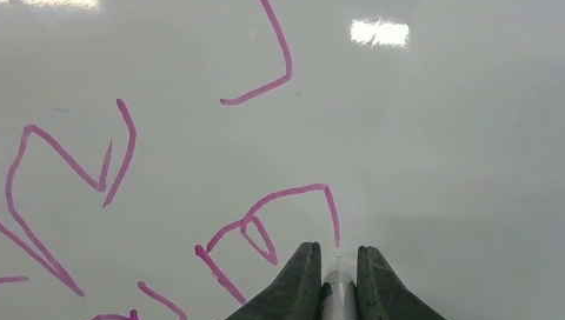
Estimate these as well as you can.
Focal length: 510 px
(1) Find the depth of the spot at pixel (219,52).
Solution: 177 millimeters
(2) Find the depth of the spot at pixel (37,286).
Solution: 192 millimeters
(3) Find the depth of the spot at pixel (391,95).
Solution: 180 millimeters
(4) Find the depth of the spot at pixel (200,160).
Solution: 184 millimeters
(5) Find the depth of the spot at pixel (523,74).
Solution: 179 millimeters
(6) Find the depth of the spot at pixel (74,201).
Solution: 187 millimeters
